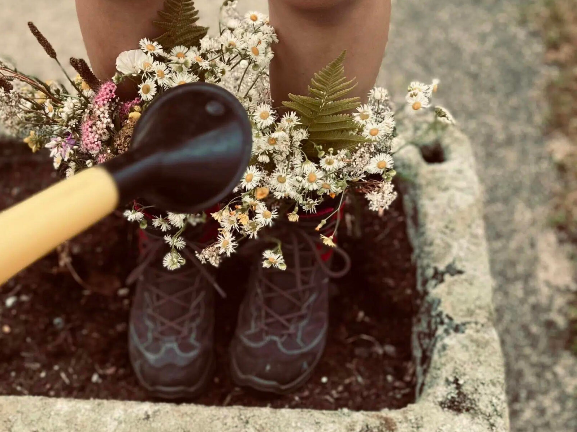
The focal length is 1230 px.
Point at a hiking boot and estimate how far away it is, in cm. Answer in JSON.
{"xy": [172, 322], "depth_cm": 138.5}
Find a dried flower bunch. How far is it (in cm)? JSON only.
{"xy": [236, 63], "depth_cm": 125.5}
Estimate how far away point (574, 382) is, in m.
1.591
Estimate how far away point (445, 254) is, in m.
1.381
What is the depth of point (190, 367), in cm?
137.9
